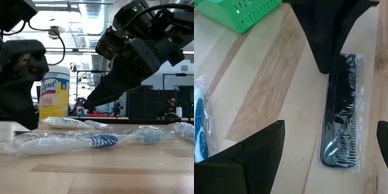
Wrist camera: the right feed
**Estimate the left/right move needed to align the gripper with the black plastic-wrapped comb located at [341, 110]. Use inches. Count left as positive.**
-0.6

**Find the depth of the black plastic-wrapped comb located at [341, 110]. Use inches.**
6.8

